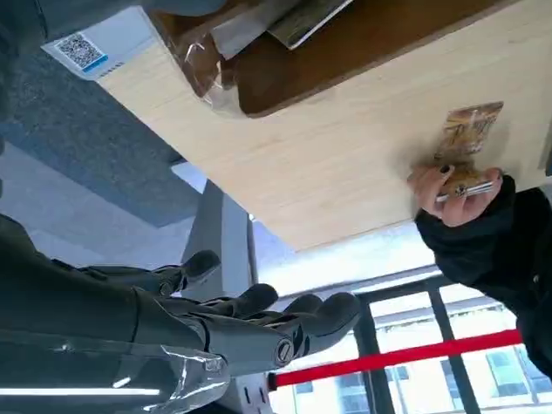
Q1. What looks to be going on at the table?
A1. A person is holding out or placing small items on the table near the robot hand.

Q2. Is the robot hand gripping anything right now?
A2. No, its dark fingers look empty and aren't touching anything on the table.

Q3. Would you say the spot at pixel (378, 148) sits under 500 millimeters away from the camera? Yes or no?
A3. yes

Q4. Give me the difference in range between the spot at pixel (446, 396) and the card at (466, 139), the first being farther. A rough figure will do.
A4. roughly 2610 millimeters

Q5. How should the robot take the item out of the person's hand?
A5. Gently, keeping clear of their fingers

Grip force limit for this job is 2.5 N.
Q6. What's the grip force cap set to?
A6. 2.5 N

